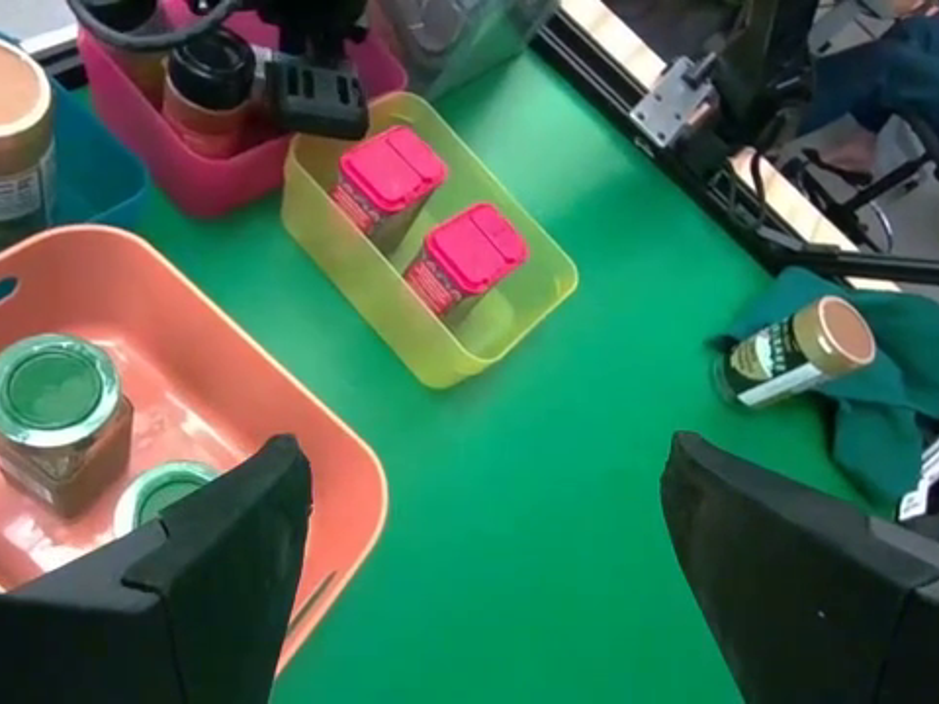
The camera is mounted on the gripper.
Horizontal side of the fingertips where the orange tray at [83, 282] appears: left
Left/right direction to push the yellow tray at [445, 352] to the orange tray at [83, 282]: left.
